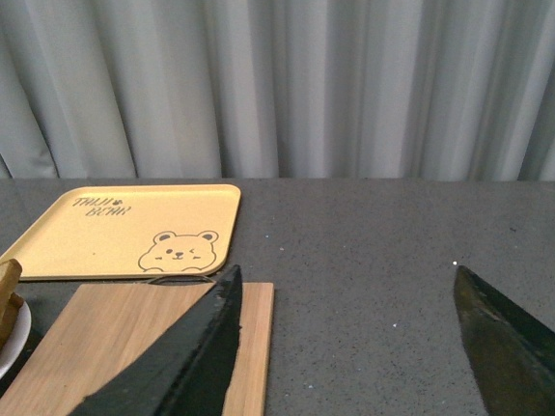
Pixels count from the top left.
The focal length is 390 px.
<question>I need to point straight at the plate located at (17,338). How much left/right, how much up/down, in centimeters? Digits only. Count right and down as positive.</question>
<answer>(-30.7, +25.7)</answer>
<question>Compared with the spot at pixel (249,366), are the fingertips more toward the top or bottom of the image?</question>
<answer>top</answer>
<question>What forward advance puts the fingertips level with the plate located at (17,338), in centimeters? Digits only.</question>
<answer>18.4</answer>
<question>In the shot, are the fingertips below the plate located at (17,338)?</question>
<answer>no</answer>
